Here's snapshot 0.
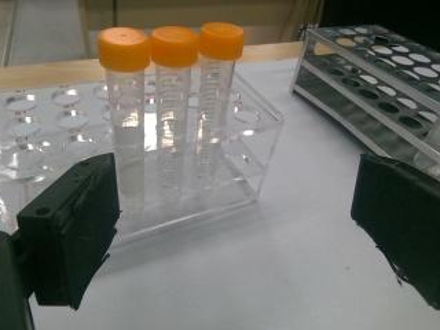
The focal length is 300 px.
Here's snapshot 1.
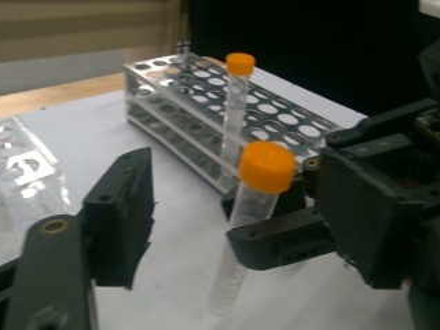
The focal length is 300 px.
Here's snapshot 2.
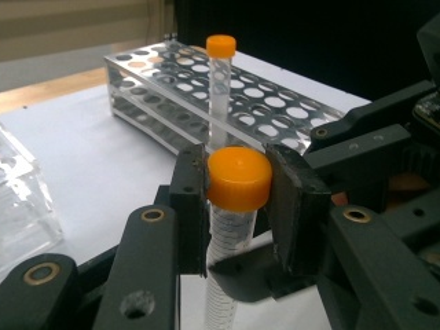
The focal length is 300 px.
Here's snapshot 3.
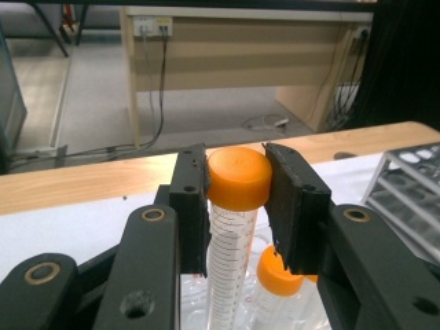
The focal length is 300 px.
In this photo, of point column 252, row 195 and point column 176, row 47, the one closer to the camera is point column 252, row 195.
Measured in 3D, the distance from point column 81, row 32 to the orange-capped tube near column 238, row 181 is 410.3 cm.
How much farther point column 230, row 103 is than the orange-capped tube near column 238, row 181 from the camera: 214.7 cm.
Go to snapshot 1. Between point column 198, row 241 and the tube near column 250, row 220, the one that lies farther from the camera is point column 198, row 241.
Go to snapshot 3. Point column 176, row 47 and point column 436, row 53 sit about 105.3 cm from each other.
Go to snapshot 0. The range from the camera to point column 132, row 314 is 15.4 cm.
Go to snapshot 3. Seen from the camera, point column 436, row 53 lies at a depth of 116.7 cm.
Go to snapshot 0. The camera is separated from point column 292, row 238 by 20.5 cm.
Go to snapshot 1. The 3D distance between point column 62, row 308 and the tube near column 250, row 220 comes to 9.0 cm.
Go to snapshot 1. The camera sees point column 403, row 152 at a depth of 14.5 cm.
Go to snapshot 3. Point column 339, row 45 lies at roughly 161.6 cm from the camera.
